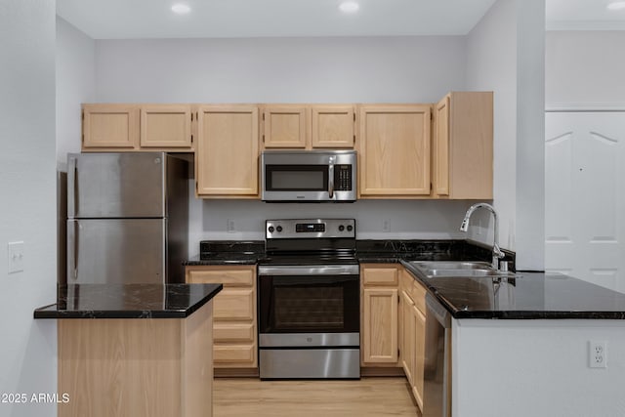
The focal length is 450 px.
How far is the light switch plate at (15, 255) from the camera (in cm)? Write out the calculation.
Edge pixels: (15, 241), (15, 273)
Physical size ≈ 10.8 cm
Size in the image = 273 − 241 = 32 px
Distance from the camera = focal length × physical size ÷ size in the image = 450 × 10.8 ÷ 32 = 151.9 cm
